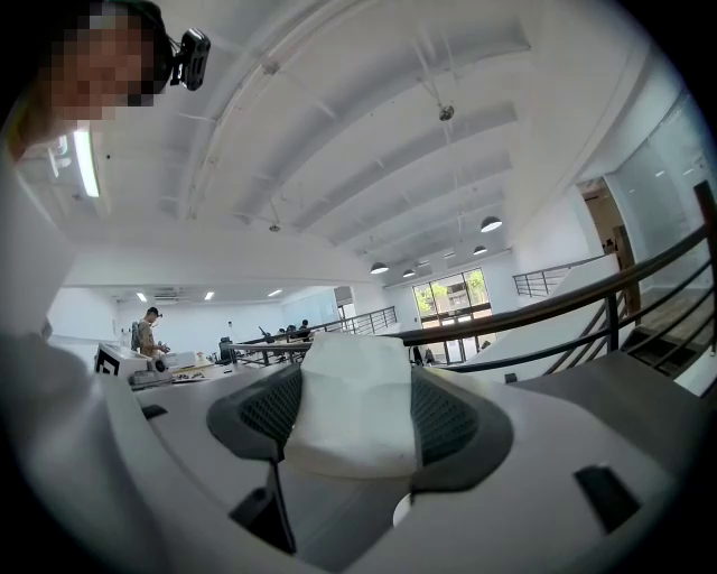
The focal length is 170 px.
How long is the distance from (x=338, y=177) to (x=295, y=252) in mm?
2430

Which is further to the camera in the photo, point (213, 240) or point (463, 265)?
point (463, 265)

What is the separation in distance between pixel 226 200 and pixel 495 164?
21.320 ft

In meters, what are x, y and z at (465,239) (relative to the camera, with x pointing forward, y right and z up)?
(6.385, 4.532, 1.914)

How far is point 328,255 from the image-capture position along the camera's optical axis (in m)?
5.61

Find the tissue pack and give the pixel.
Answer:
[350, 416]

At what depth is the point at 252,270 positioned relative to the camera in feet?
12.50

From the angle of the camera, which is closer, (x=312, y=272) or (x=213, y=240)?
(x=213, y=240)

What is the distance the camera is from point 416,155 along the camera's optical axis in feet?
9.69

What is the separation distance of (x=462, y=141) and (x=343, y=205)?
320.0cm

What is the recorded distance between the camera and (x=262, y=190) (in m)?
3.03

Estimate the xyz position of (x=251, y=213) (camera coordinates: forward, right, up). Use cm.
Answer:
(355.2, -261.0, 172.5)

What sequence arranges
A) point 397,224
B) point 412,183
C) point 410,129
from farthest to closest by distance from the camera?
point 397,224 > point 412,183 > point 410,129

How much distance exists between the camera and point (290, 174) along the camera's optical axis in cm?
273.5

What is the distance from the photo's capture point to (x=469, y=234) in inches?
243.28

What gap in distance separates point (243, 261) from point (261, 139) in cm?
274.5

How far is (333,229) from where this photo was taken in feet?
17.26

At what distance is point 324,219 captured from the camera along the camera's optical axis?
15.374 feet
